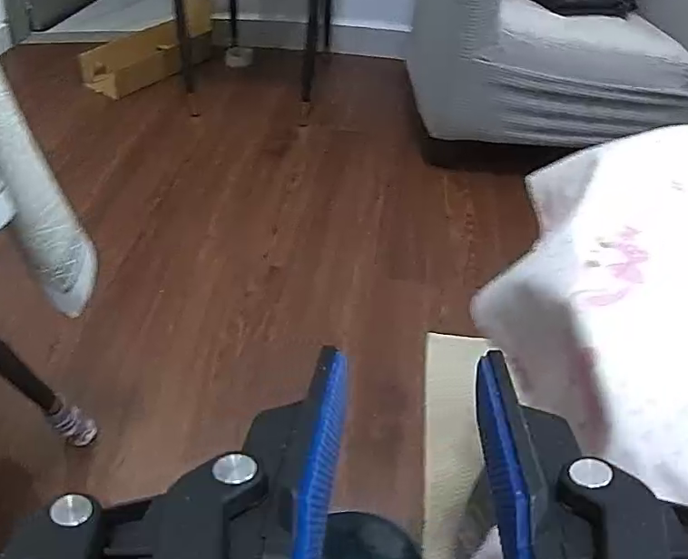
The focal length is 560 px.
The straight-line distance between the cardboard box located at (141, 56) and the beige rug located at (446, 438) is 1401 mm.
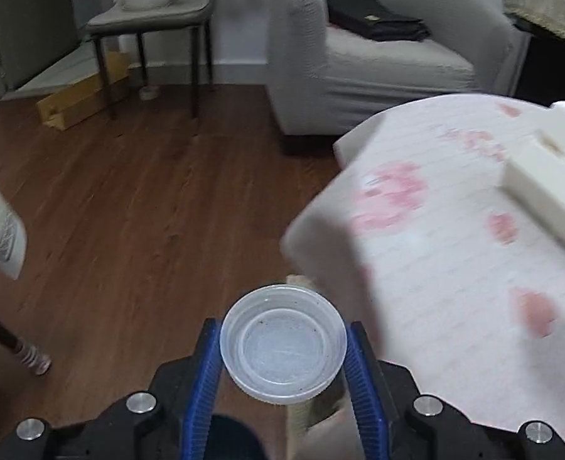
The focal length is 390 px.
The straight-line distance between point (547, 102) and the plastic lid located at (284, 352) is 1742 mm.
